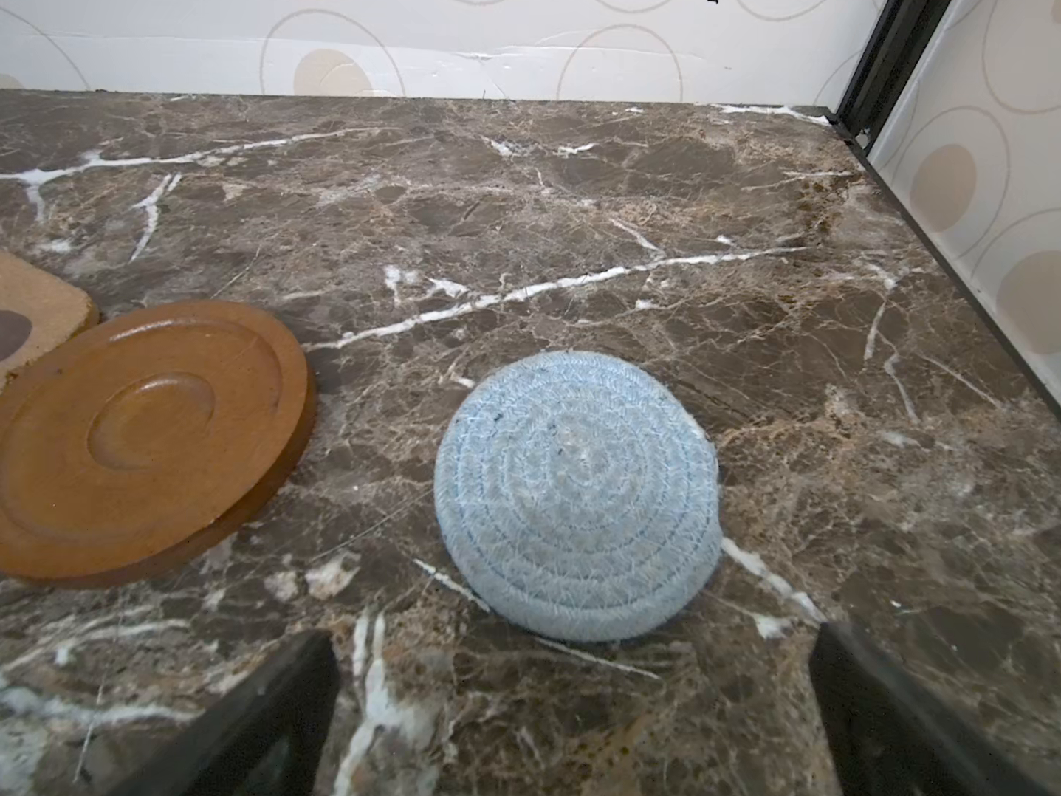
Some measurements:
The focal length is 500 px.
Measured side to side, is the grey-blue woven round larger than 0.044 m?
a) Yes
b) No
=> a)
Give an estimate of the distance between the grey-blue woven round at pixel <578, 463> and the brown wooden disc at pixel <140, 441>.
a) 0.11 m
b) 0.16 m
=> b)
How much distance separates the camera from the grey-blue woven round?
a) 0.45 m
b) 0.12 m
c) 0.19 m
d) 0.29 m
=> c)
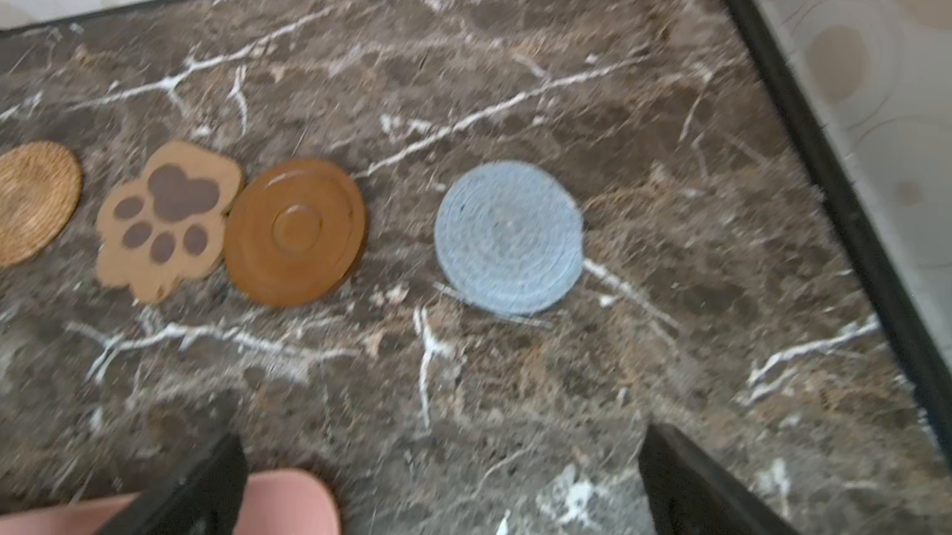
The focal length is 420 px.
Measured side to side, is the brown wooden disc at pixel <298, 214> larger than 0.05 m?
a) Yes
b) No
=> a)
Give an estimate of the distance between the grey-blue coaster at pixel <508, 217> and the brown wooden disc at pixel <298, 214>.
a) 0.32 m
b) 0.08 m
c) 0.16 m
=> c)
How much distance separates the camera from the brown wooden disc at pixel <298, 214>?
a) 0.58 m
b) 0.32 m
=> b)
